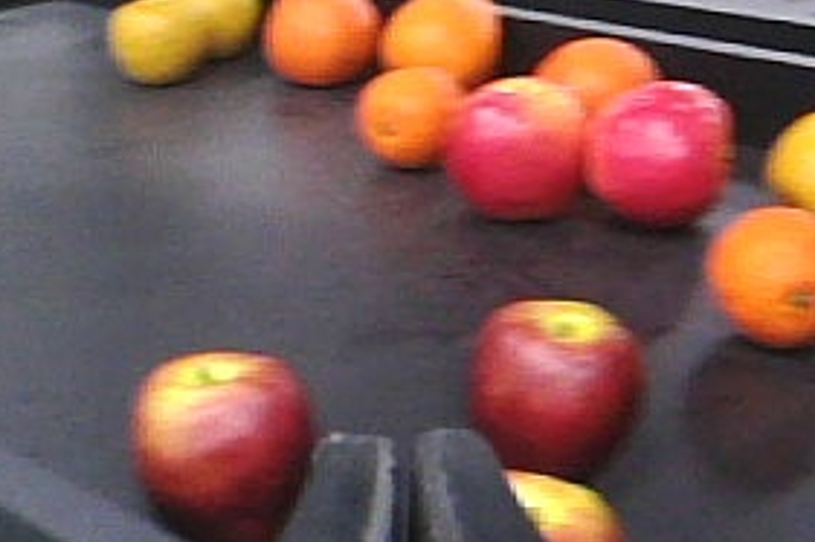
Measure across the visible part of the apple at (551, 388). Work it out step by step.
Actual span ≈ 7.3 cm
Edge pixels: (471, 388), (645, 388)
Span in pixels = 645 - 471 = 174 px
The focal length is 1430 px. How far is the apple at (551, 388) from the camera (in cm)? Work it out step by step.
Distance = focal length · actual span / span in pixels = 1430 · 7.3 / 174 = 60.0 cm
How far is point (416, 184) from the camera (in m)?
1.003
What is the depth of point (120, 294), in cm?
83.7
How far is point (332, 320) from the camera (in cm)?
79.8
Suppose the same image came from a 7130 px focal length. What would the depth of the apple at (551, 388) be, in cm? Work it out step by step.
Distance = focal length · actual span / span in pixels = 7130 · 7.3 / 174 = 299.1 cm
